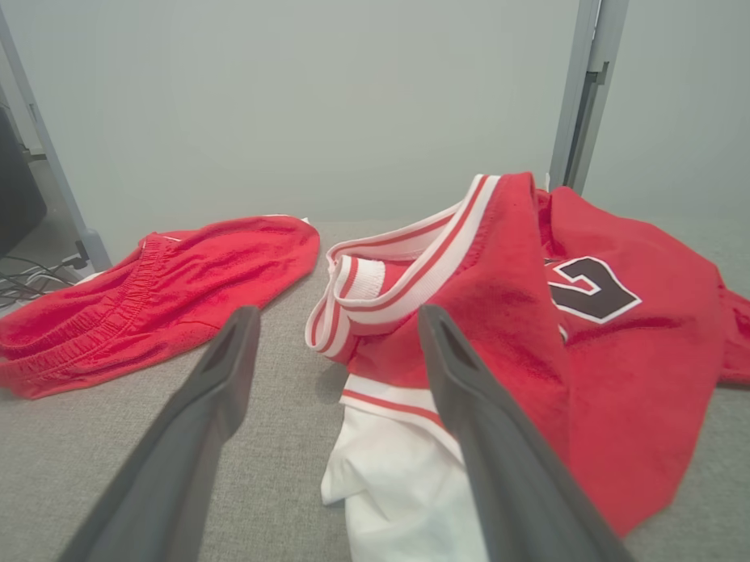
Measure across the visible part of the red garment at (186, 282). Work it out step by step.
Physical size ~ 26.0 cm
Edge pixels: (3, 387), (297, 219)
Size in the image = sqrt((297 - 3)**2 + (387 - 219)**2) = 339 px
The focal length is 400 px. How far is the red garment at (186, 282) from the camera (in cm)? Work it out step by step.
Distance = focal length * physical size / size in the image = 400 * 26.0 / 339 = 30.7 cm
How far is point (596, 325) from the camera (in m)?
0.22
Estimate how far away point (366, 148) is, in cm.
72.0
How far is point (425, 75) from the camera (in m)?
0.65
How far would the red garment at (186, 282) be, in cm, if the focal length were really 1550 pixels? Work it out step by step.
Distance = focal length * physical size / size in the image = 1550 * 26.0 / 339 = 118.9 cm
